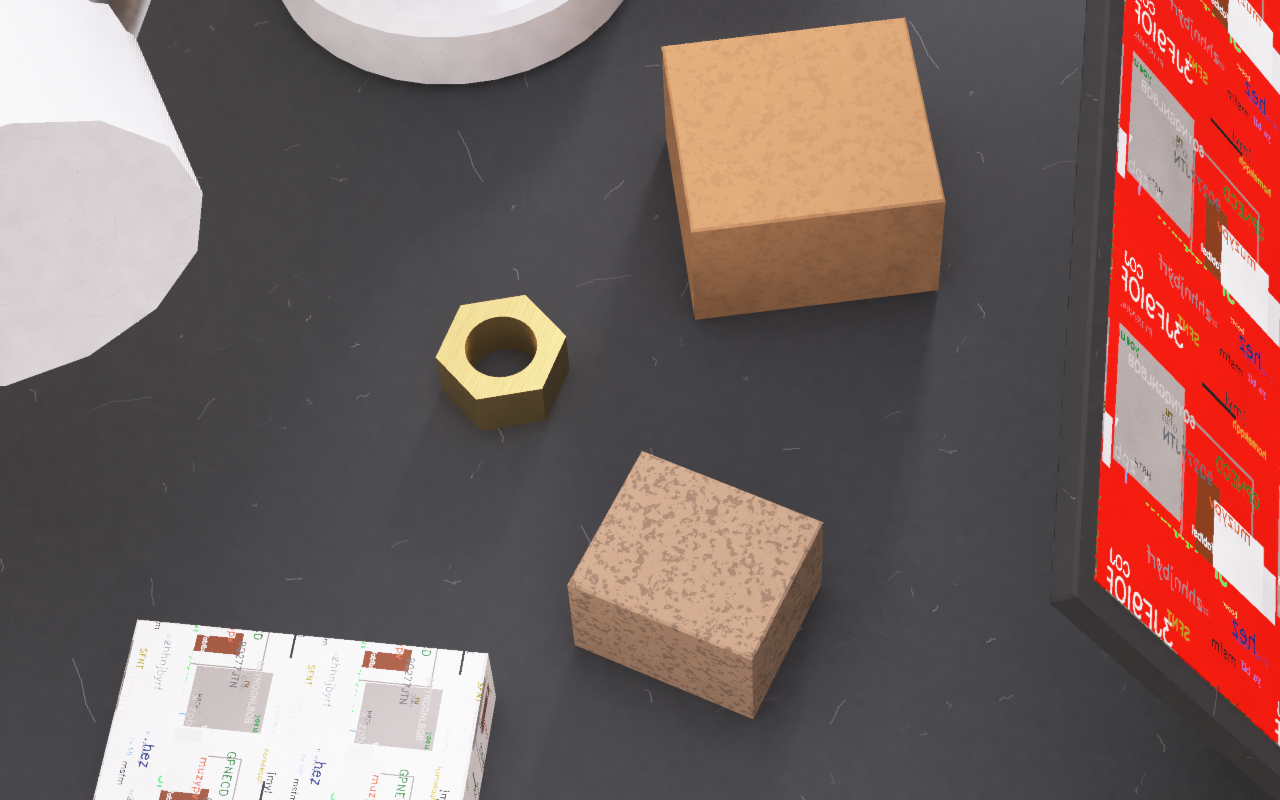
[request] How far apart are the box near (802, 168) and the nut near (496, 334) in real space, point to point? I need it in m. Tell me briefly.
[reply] About 0.12 meters apart.
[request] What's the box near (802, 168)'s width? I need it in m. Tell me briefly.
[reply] Somewhere near 0.09 meters.
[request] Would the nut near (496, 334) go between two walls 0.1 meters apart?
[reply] Yep
